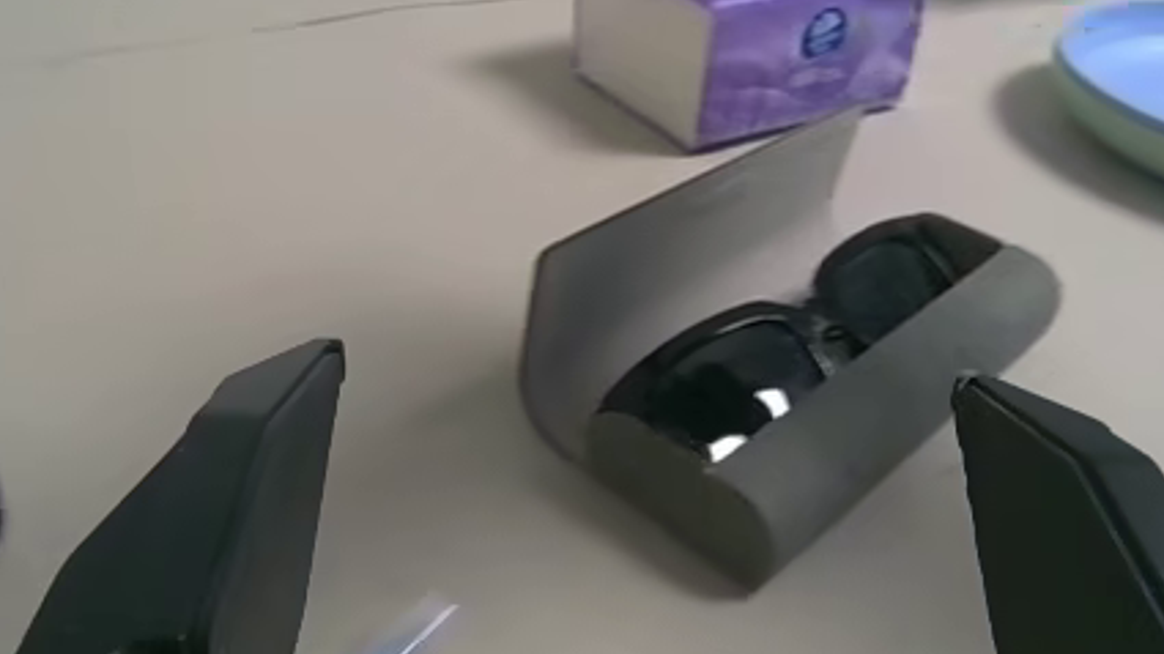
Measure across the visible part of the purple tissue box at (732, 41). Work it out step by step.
Real size ≈ 14.7 cm
Edge pixels: (575, 45), (915, 37)
Size in pixels = √((915 - 575)² + (45 - 37)²) = 340 px
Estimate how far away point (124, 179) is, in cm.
40.1
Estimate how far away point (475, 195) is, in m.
0.405
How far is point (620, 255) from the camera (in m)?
0.295
